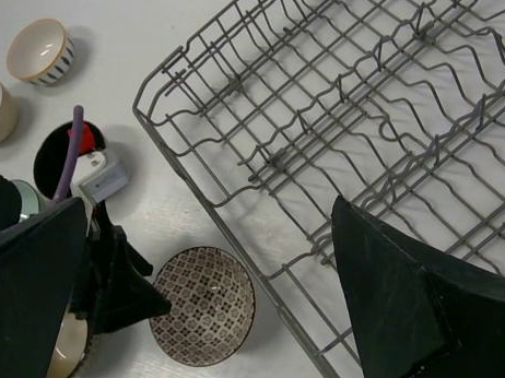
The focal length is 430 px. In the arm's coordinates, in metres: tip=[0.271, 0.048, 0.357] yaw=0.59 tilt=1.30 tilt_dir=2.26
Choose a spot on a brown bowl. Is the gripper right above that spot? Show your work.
Brown bowl: at (207, 286)
Where the gripper would land: (333, 296)
Offset right in the image ≈ -0.136 m
Offset up in the image ≈ 0.014 m
Image right, in the arm's axes = (cos(yaw), sin(yaw)) = (cos(0.59), sin(0.59)) = (0.831, 0.556)
Image up, in the arm's axes = (-sin(yaw), cos(yaw)) = (-0.556, 0.831)
Move = offset right × image right + offset up × image up = -0.136 × (0.831, 0.556) + 0.014 × (-0.556, 0.831) = (-0.121, -0.064) m
Target = tip + move = (0.271, 0.048) + (-0.121, -0.064) = (0.150, -0.016) m
Distance to move = √((-0.121)² + (-0.064)²) = 0.137 m
Lined up (within 0.02 m)? 0.137 ≥ 0.02, so no
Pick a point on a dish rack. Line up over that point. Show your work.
Dish rack: at (382, 73)
Where the gripper would land: (333, 296)
Offset right in the image ≈ 0.082 m
Offset up in the image ≈ 0.254 m
Image right, in the arm's axes = (cos(yaw), sin(yaw)) = (cos(0.59), sin(0.59)) = (0.831, 0.556)
Image up, in the arm's axes = (-sin(yaw), cos(yaw)) = (-0.556, 0.831)
Move = offset right × image right + offset up × image up = 0.082 × (0.831, 0.556) + 0.254 × (-0.556, 0.831) = (-0.073, 0.257) m
Target = tip + move = (0.271, 0.048) + (-0.073, 0.257) = (0.198, 0.305) m
Distance to move = √((-0.073)² + 0.257²) = 0.267 m
Lined up already (within 0.02 m)? 0.267 ≥ 0.02, so no
